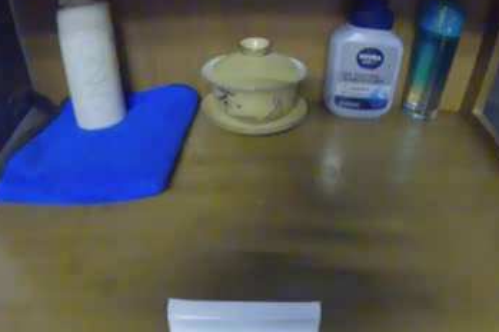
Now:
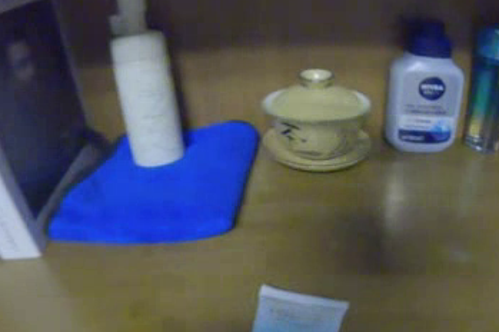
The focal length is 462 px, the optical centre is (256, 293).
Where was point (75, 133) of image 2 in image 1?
[21, 97]
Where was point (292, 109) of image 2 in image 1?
[230, 76]
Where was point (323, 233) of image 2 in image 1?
[255, 195]
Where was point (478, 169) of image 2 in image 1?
[414, 136]
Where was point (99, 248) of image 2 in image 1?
[40, 209]
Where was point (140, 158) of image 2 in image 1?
[82, 121]
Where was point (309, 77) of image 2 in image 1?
[248, 46]
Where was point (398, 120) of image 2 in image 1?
[335, 88]
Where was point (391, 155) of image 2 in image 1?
[328, 119]
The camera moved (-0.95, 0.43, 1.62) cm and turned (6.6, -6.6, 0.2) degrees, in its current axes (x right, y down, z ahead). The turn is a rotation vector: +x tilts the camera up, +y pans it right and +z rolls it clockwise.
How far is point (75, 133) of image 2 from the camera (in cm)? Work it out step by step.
In image 1: (21, 97)
Lens distortion: too large to triangulate
Depth ≈ 35.6 cm
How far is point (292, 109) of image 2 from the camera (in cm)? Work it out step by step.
In image 1: (230, 76)
Lens distortion: too large to triangulate
Depth ≈ 31.0 cm
